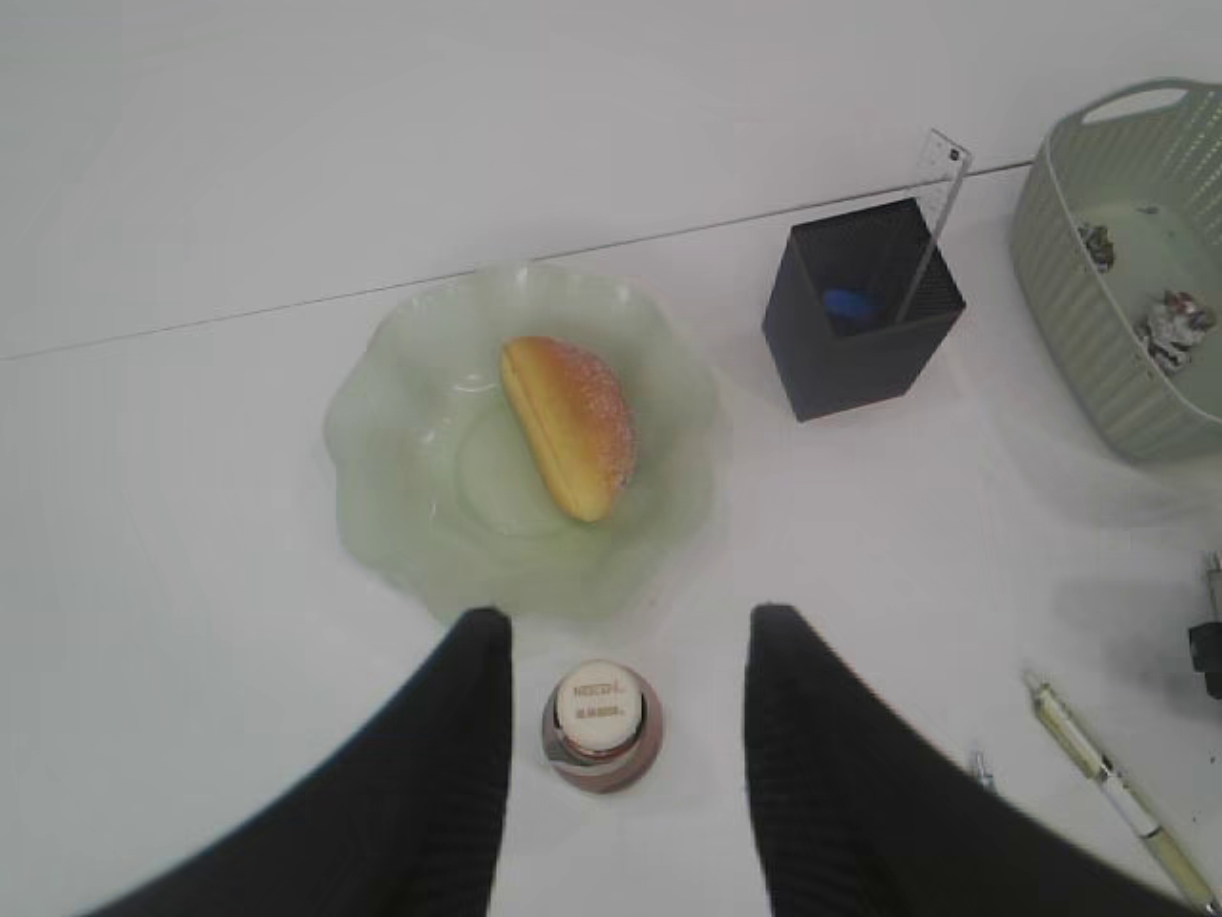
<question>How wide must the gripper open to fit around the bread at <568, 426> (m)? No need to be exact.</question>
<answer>Roughly 0.06 metres.</answer>
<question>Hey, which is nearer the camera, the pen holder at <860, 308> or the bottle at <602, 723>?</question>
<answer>The bottle.</answer>
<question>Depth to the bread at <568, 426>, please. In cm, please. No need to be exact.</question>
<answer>Roughly 50 centimetres.</answer>
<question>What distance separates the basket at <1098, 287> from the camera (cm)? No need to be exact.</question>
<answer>Roughly 51 centimetres.</answer>
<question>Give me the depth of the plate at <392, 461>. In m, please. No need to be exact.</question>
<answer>Roughly 0.53 metres.</answer>
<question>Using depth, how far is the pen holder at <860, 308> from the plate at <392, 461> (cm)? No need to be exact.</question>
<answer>Roughly 29 centimetres.</answer>
